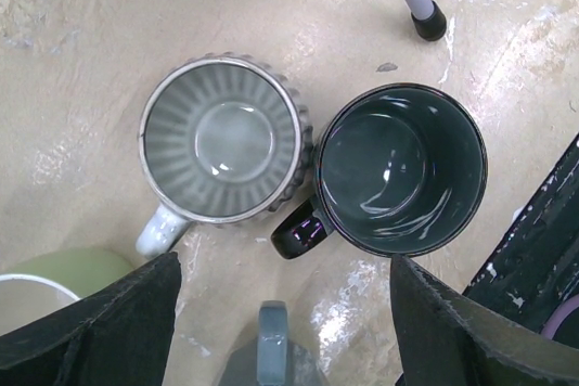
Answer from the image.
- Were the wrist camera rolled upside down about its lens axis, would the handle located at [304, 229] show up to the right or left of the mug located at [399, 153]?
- Right.
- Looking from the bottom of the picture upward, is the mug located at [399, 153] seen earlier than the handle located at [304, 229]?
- No.
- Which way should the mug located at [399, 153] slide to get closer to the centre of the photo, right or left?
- Left.
